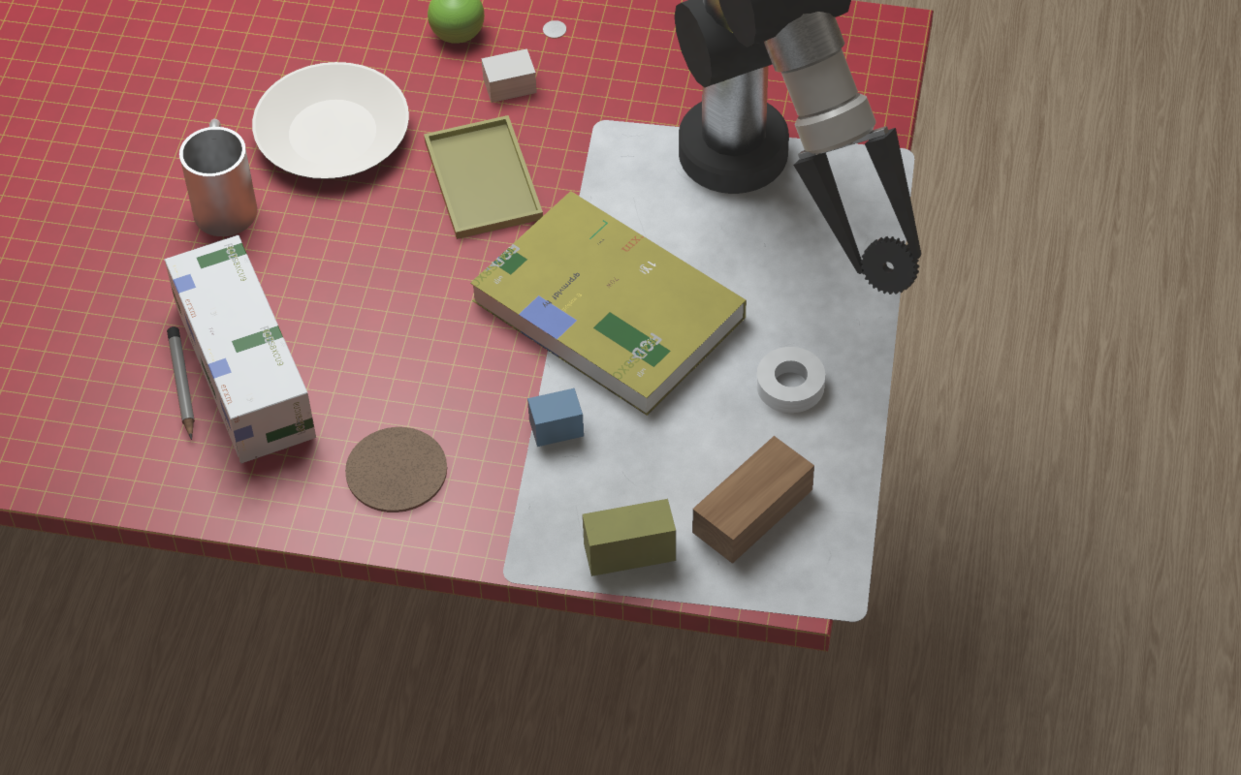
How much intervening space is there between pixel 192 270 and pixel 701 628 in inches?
23.98

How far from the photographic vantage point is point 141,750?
318.0cm

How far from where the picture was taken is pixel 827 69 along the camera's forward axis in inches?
91.92

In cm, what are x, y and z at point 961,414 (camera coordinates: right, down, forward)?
(44.6, 3.5, 345.6)

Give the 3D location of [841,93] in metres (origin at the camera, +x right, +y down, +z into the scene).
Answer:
(0.196, -0.261, 2.342)

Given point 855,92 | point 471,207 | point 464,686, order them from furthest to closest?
1. point 464,686
2. point 471,207
3. point 855,92

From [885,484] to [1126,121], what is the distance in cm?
72.9

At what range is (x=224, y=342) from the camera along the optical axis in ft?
8.221

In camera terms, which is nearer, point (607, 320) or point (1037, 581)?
point (607, 320)

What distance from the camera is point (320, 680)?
3233 mm

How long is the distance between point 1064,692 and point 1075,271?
2.171 ft

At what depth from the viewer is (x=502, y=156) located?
2.733m

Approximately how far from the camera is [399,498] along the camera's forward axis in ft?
8.132

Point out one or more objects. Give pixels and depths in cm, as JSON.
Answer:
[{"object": "book", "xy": [609, 301], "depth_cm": 258.2}]

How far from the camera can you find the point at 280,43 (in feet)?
9.320

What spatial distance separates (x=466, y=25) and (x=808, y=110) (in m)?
0.574

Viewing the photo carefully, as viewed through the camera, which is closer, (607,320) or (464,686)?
(607,320)

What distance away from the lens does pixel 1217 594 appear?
10.772 ft
